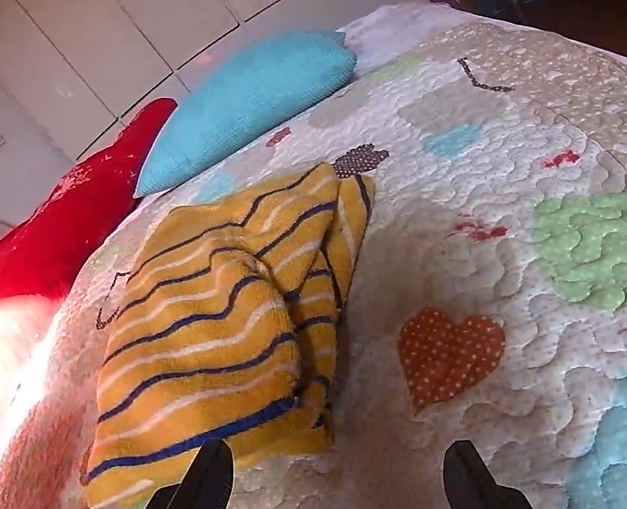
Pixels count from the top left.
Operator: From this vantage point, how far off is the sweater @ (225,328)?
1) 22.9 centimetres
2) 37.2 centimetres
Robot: 1
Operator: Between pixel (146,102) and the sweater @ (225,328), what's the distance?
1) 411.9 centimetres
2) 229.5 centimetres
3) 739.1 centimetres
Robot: 2
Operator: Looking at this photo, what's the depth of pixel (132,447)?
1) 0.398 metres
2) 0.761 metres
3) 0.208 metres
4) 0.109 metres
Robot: 3
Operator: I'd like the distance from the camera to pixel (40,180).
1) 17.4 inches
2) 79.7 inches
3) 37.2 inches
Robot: 2
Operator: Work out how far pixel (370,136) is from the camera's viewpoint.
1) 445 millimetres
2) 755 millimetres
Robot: 1
